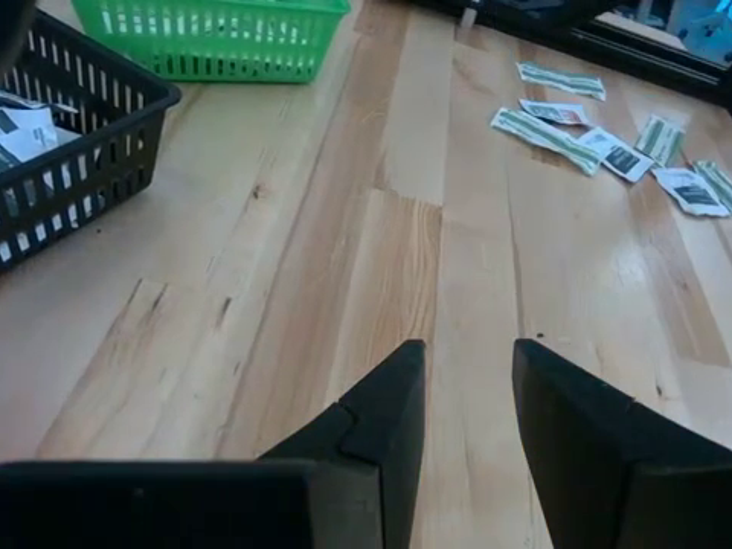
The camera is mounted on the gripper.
<question>Scanning this image right to left, as in Arabic, would you reach the small white packet at (x=683, y=183) after or before the centre?</question>
<answer>Before</answer>
<question>If the left and right halves of the photo were swapped, would the part of the green bin at (x=202, y=40) end up in the left half?</question>
<answer>No</answer>
